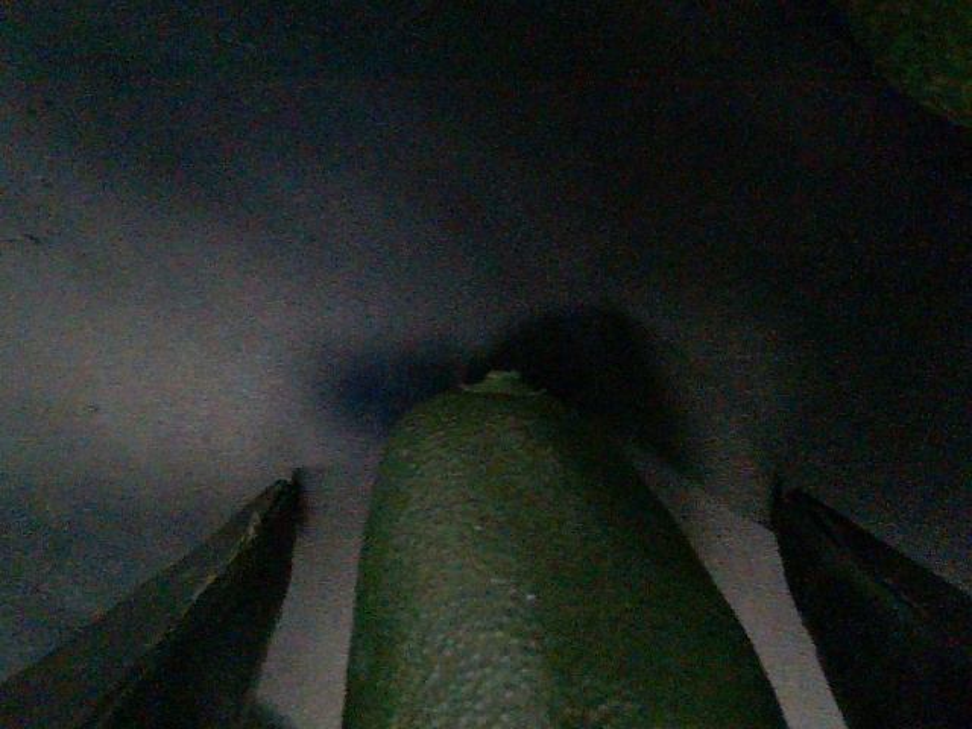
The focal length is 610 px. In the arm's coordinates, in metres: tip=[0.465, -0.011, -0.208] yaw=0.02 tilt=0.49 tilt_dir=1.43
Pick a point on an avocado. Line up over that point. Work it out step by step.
Avocado: at (532, 609)
Where the gripper would land: (533, 507)
Offset right in the image: about -0.008 m
Offset up in the image: about 0.002 m
Image right, in the arm's axes = (cos(yaw), sin(yaw)) = (cos(0.02), sin(0.02)) = (1.000, 0.020)
Image up, in the arm's axes = (-sin(yaw), cos(yaw)) = (-0.020, 1.000)
Move = offset right * image right + offset up * image up = -0.008 * (1.000, 0.020) + 0.002 * (-0.020, 1.000) = (-0.008, 0.002) m
Target = tip + move = (0.465, -0.011) + (-0.008, 0.002) = (0.457, -0.009) m
Distance to move = sqrt((-0.008)^2 + 0.002^2) = 0.008 m
Lined up to begin with (within 0.02 m)? 0.008 < 0.02, so yes
